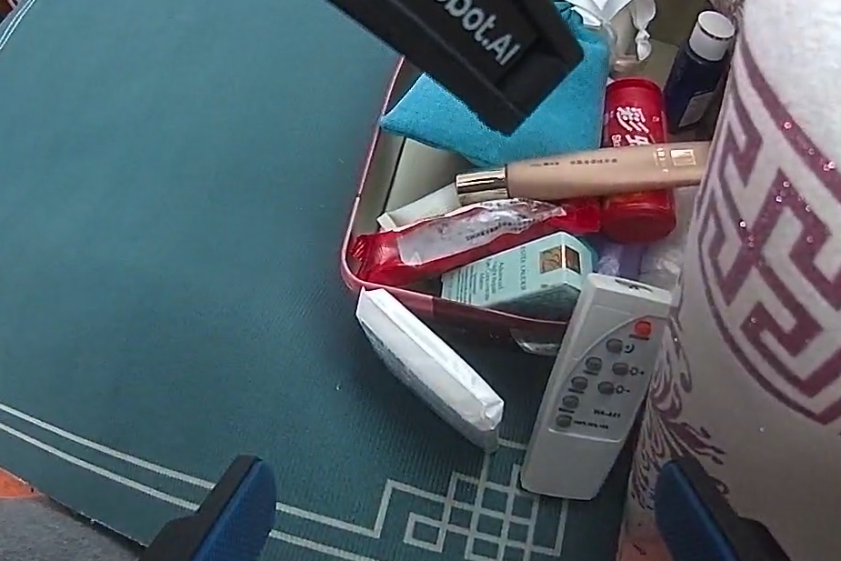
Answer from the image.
(1) If paper is unrolled rightward across the image from beyond both, which of the white remote at (598, 389) or the white packet at (430, 371) vanishes under it first? Return JSON.
Solution: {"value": "the white packet"}
(2) Suppose someone at the camera is told the white packet at (430, 371) is rightward of the white remote at (598, 389). Were they told the truth? Return JSON.
Solution: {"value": "no"}
